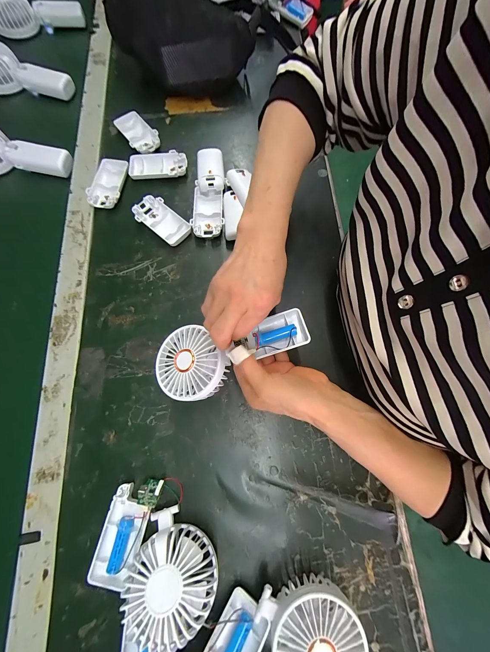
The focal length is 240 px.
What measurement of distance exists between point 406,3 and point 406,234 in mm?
164

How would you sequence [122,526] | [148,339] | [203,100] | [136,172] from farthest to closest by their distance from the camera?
[203,100] > [136,172] > [148,339] > [122,526]

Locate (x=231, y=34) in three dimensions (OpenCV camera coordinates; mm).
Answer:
(-22, -496, 430)

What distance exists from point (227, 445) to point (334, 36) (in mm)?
431

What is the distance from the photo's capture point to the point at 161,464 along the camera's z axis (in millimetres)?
287

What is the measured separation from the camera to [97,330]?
1.126 ft

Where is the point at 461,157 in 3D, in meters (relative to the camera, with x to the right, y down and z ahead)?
(0.153, -0.118, 0.168)

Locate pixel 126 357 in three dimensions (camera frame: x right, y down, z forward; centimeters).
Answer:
(-16.2, 4.5, 33.0)

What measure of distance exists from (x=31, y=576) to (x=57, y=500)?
0.073 metres

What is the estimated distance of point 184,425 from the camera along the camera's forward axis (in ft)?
0.983

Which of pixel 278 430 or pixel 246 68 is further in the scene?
pixel 246 68

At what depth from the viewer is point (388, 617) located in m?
0.242

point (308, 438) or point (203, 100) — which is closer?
point (308, 438)

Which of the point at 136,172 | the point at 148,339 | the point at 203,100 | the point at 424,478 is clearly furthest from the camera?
the point at 203,100

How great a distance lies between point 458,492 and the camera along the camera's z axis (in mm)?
211

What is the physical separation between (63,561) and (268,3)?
102.1 centimetres

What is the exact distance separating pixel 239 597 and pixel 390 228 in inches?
15.82

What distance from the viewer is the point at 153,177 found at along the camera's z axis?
0.423 meters

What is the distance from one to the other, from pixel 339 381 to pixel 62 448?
1.184 feet

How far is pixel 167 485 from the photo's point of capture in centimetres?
28.1

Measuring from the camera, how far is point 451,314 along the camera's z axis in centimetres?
17.3

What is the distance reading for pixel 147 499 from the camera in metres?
0.254

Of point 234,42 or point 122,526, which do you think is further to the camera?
point 234,42
